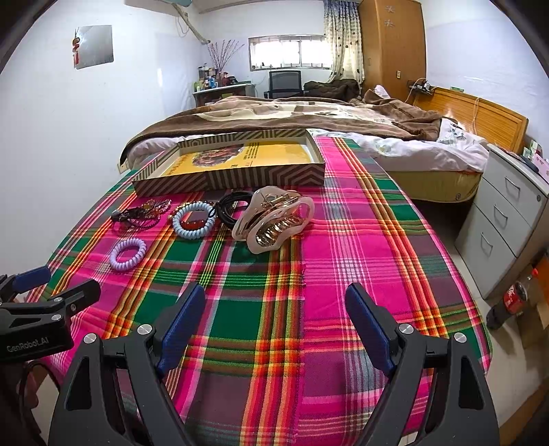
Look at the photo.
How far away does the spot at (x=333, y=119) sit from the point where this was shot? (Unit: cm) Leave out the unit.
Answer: 97
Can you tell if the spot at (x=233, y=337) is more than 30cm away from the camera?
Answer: No
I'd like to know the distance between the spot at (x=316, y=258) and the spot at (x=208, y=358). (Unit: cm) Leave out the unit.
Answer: 13
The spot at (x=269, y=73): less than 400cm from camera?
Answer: Yes
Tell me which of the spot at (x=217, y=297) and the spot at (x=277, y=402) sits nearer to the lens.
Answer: spot at (x=277, y=402)
